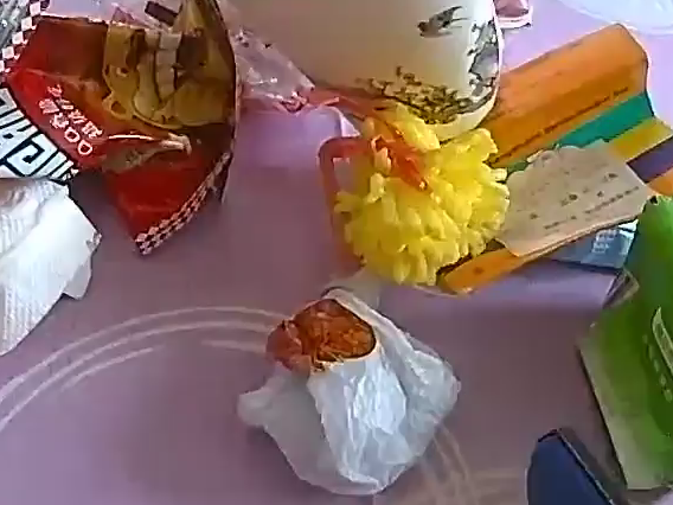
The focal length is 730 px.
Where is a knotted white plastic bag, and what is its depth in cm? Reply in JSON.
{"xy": [353, 400], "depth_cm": 17.0}
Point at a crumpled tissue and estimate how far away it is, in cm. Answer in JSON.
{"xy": [23, 268], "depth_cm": 19.0}
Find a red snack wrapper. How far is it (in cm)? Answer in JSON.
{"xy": [93, 114], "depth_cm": 19.7}
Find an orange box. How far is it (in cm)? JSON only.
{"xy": [577, 102], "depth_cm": 22.0}
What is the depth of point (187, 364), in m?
0.201
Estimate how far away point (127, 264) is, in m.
0.219
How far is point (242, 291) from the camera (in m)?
0.218
